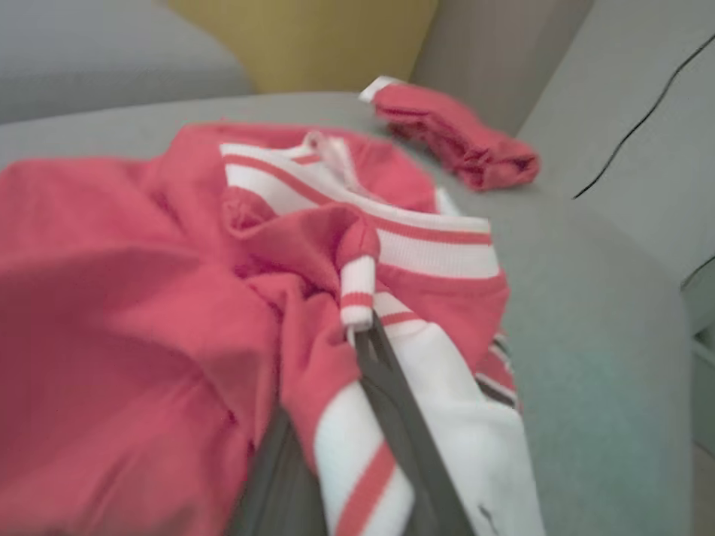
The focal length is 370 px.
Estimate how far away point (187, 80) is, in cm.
49.0
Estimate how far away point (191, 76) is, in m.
0.49
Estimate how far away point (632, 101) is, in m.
0.72
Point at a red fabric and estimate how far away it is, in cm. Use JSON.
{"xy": [492, 160], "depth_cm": 33.5}
